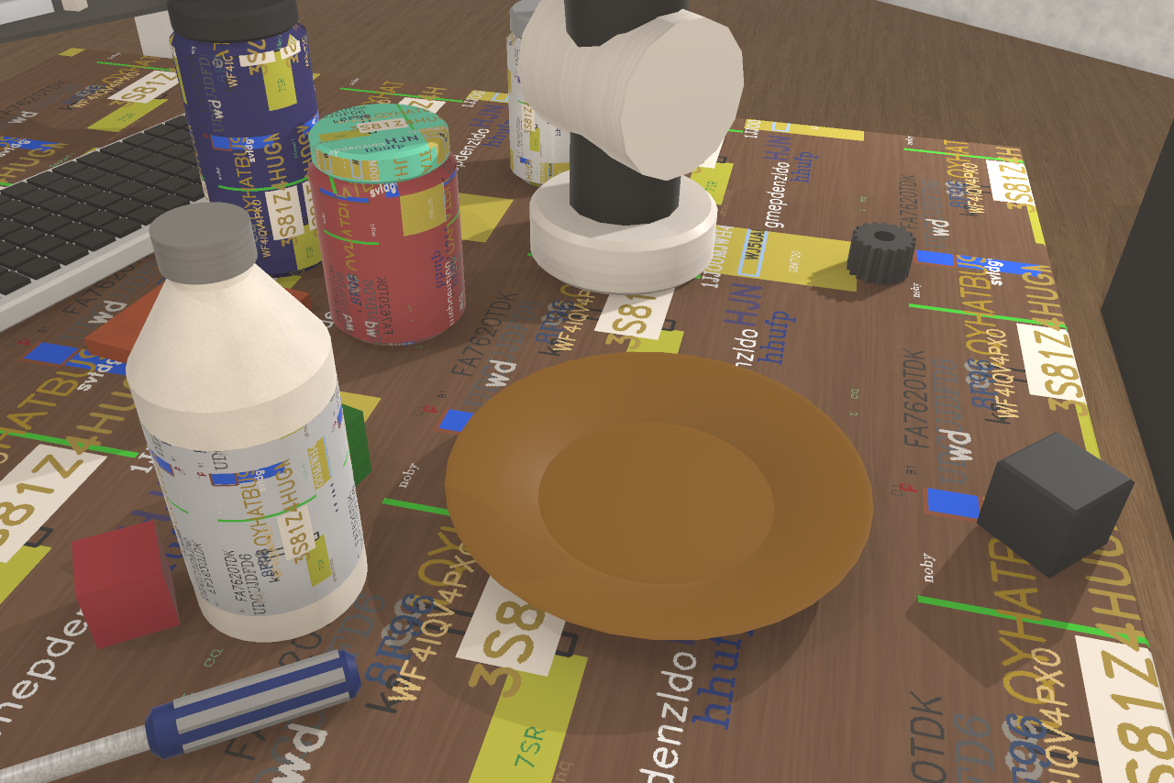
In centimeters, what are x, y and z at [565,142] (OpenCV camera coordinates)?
(-1.4, -16.6, 67.3)

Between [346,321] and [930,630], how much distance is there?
1.064 feet

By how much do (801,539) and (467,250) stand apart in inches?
11.99

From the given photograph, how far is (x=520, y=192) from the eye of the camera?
27.26 inches

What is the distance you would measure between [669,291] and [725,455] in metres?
0.153

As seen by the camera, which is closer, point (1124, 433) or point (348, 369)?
point (348, 369)

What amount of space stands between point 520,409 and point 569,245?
0.446 ft

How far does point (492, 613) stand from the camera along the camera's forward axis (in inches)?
15.58

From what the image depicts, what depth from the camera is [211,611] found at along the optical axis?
38.1 cm

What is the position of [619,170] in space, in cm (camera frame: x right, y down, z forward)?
(1.8, -12.3, 56.2)

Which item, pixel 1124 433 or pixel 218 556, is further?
pixel 1124 433

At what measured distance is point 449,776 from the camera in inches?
13.36

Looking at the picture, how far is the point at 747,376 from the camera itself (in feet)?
1.626

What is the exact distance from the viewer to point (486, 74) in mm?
2992

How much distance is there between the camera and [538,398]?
0.484 meters

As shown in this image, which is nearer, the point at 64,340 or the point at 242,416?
the point at 242,416

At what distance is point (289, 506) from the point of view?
1.143 feet
